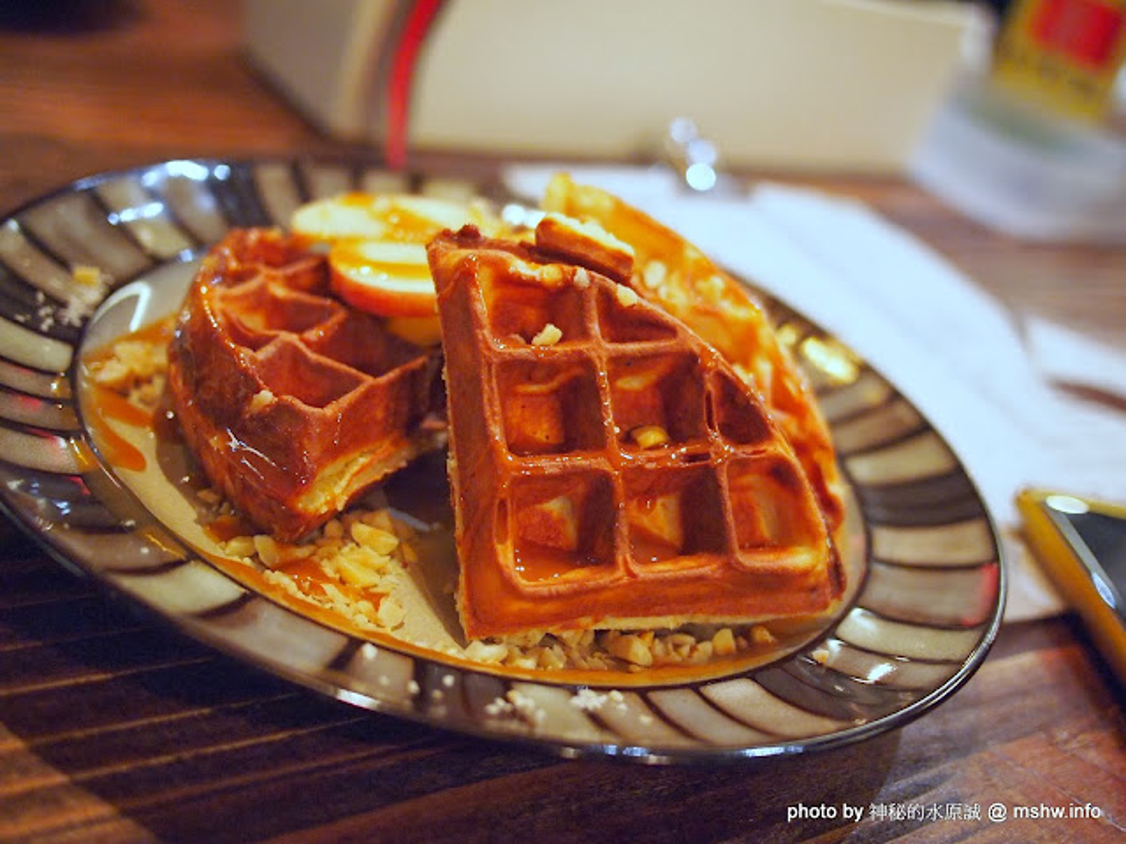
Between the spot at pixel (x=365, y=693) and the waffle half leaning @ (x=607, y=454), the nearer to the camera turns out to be the spot at pixel (x=365, y=693).
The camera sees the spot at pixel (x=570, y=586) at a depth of 25.5 cm.
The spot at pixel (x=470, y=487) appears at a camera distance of 26.1 cm.
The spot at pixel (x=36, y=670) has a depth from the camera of 22.7 cm.
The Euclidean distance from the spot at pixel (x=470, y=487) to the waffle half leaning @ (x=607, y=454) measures 3.0 cm.
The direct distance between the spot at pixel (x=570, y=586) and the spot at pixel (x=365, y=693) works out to 5.4 cm.
